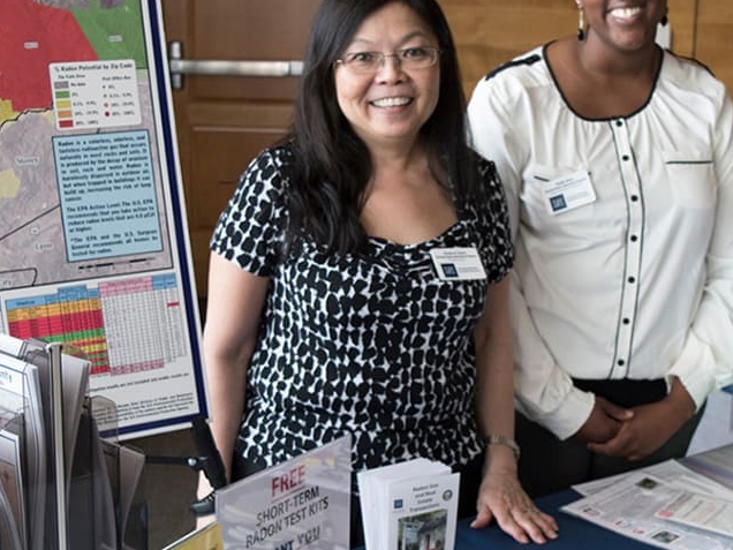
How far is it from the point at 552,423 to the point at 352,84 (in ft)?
2.31

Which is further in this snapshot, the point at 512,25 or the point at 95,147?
the point at 512,25

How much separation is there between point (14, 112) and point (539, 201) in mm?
865

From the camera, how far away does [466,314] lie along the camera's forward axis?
1808mm

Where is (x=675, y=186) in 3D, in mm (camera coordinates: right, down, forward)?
(545, -156, 2065)

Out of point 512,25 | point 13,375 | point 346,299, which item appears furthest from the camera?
point 512,25

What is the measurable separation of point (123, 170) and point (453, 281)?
53 centimetres

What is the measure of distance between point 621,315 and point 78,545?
1129 mm

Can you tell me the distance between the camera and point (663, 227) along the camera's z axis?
2.06 meters

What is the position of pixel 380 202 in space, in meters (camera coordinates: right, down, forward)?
(0.02, -0.11, 1.84)

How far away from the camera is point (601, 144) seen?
2058mm

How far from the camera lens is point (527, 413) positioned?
2095mm

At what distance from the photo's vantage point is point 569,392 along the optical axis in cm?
206

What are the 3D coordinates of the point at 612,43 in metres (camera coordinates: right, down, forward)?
(0.43, -0.41, 2.07)

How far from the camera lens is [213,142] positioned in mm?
4579

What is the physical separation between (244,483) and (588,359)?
108cm

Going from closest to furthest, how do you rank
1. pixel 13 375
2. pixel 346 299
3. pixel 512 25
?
1. pixel 13 375
2. pixel 346 299
3. pixel 512 25

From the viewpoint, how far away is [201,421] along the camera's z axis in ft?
5.94

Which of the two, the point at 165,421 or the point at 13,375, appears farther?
the point at 165,421

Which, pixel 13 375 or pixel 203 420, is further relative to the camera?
pixel 203 420

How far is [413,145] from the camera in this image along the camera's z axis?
1.90 metres

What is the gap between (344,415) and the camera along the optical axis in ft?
5.89

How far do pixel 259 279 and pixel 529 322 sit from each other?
1.71 ft
